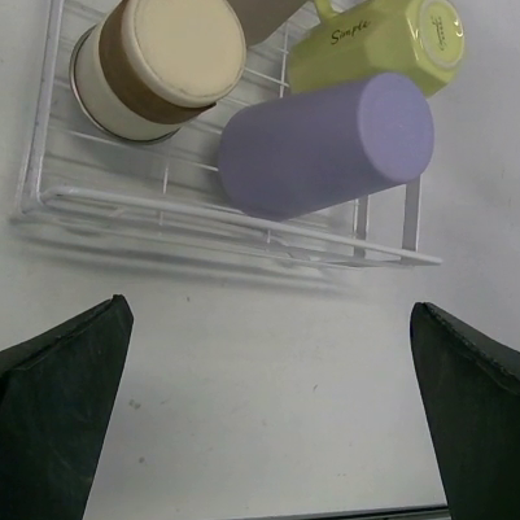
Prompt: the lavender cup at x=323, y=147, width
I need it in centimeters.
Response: roughly 6.7 centimeters

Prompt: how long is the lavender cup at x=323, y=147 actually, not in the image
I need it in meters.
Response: Around 0.145 meters long.

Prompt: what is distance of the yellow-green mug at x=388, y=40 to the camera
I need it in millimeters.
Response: Its depth is about 316 millimeters.

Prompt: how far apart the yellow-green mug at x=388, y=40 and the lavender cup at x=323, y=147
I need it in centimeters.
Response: About 9.5 centimeters.

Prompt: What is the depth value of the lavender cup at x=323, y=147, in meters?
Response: Looks like 0.276 meters.

